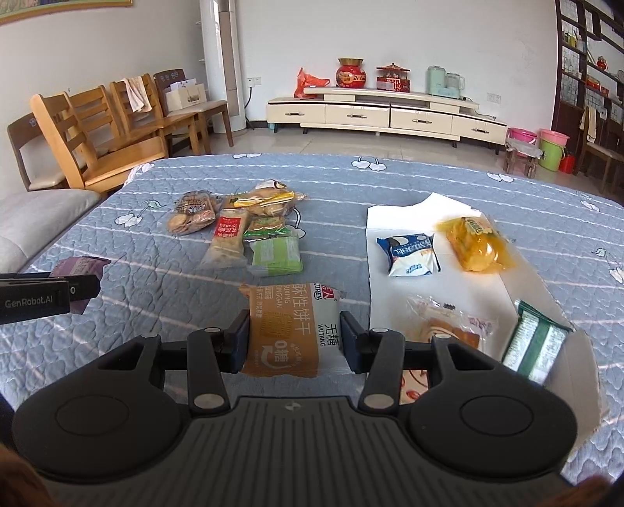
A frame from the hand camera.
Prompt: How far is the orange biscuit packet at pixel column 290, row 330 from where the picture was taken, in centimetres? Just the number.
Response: 12

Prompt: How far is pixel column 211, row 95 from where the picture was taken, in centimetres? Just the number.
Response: 253

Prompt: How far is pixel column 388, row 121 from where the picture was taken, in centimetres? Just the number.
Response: 231

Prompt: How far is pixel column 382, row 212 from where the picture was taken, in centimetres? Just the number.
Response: 37

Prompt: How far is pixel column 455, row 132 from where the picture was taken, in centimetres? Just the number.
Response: 218

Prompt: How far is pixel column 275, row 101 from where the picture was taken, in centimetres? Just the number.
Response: 255

